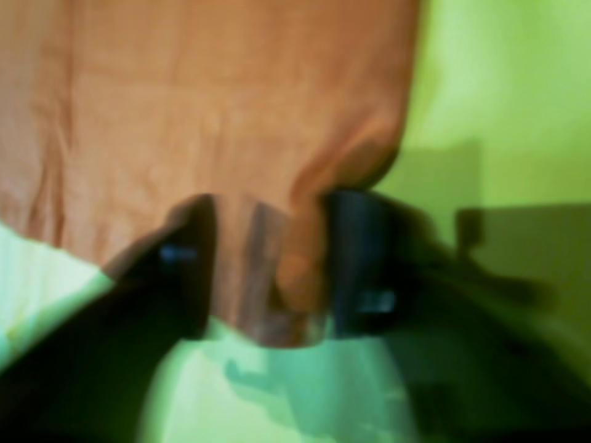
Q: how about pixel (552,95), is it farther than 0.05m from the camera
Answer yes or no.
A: yes
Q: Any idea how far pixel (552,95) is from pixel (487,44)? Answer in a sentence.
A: The vector from pixel (552,95) to pixel (487,44) has a length of 0.021m.
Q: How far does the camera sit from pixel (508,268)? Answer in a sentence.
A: In this image, the depth of pixel (508,268) is roughly 0.093m.
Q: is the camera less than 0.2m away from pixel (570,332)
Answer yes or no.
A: yes
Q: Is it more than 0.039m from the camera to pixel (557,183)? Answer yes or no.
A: yes
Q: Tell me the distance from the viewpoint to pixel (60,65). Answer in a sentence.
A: Pixel (60,65) has a depth from the camera of 0.185m.
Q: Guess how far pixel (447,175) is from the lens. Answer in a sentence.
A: Seen from the camera, pixel (447,175) lies at a depth of 0.101m.
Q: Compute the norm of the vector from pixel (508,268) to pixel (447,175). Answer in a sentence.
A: The distance of pixel (508,268) from pixel (447,175) is about 0.031m.
